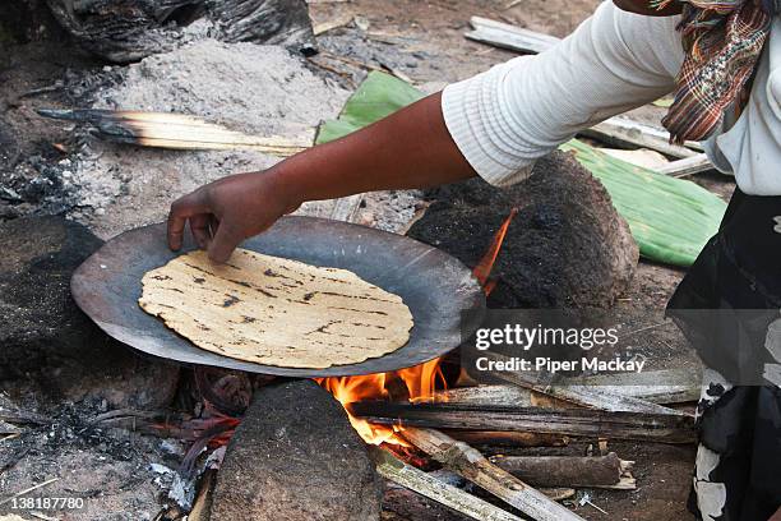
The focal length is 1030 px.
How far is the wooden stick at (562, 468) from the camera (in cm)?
255.3
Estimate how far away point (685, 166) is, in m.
4.53
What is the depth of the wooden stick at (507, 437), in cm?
266.5
